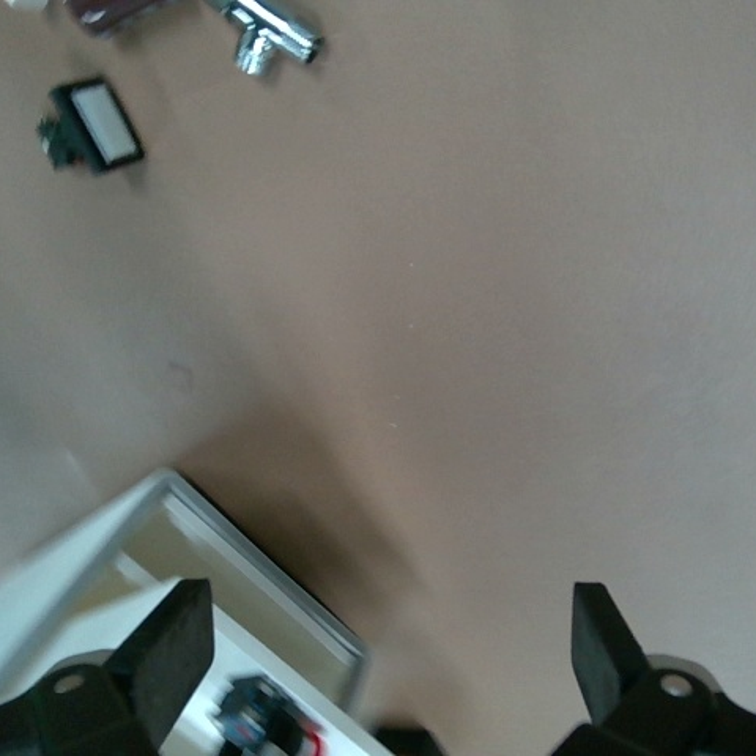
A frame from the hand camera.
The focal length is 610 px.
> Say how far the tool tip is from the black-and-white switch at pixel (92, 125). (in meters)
approximately 0.341 meters
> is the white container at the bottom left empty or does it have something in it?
it has something in it, a dark part with a bit of red.
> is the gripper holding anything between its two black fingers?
no, there's nothing held between the fingers.
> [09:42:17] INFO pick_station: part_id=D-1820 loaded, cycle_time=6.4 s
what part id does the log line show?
D-1820
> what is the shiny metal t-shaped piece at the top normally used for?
joining pipes or tubes
